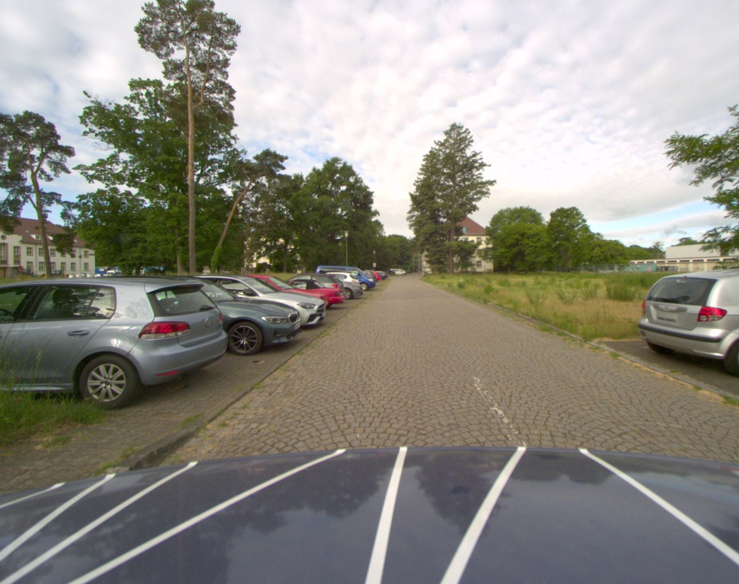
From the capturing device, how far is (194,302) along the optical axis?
5334mm

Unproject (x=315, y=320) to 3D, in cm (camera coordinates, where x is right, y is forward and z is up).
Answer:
(-137, 959, -73)

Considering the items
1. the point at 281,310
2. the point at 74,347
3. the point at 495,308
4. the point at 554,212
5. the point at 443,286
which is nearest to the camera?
the point at 74,347

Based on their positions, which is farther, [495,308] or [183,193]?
[183,193]

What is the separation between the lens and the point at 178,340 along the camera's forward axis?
458cm

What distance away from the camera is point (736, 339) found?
431 cm

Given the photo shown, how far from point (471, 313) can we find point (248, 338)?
336 inches

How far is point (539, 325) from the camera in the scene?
9.81m

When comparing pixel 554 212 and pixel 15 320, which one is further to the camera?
pixel 554 212

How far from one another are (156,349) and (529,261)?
7288 centimetres

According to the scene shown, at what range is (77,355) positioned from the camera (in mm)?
4233

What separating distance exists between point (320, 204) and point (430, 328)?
227 ft

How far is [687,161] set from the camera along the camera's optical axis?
749 centimetres

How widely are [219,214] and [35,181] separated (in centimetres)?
2051

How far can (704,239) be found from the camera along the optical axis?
823 cm

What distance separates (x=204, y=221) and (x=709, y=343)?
54.6m

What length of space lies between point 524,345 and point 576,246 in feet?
172

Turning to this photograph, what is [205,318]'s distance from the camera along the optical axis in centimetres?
521

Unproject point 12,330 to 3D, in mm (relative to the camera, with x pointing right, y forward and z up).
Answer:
(-3870, 4304, -405)

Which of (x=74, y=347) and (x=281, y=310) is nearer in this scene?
(x=74, y=347)

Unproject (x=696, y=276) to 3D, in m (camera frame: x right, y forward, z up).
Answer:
(19.74, 19.17, 0.87)

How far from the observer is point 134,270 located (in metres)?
68.3

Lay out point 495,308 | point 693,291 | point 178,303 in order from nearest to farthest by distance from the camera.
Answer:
point 178,303 < point 693,291 < point 495,308
